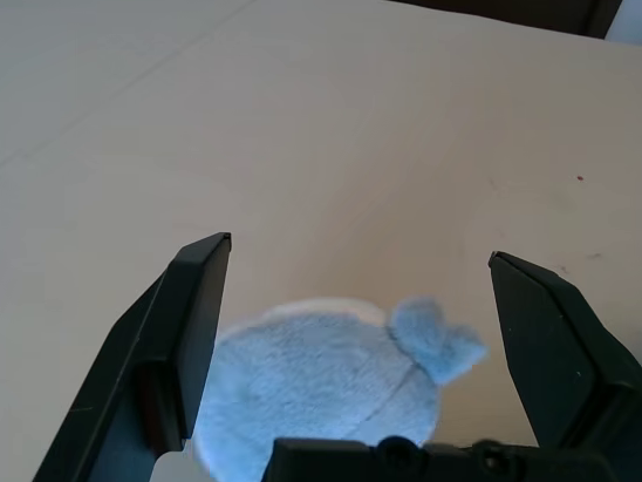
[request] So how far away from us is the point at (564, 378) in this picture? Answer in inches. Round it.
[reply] 4
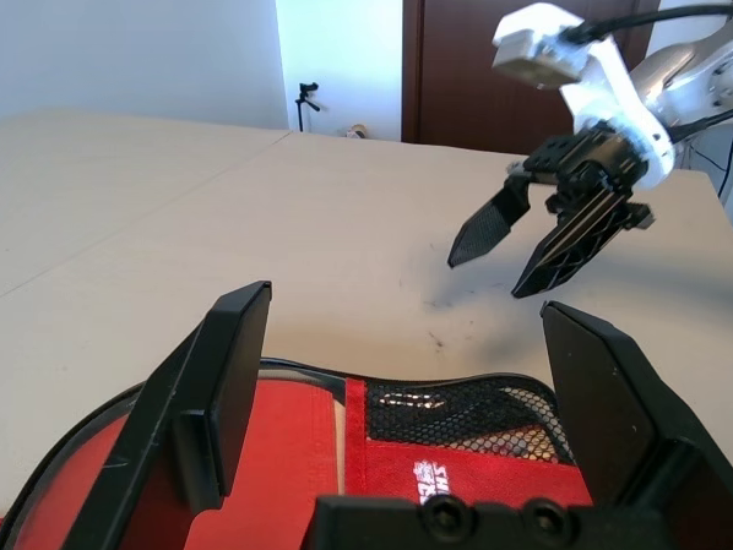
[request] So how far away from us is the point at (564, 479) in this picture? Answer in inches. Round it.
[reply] 9
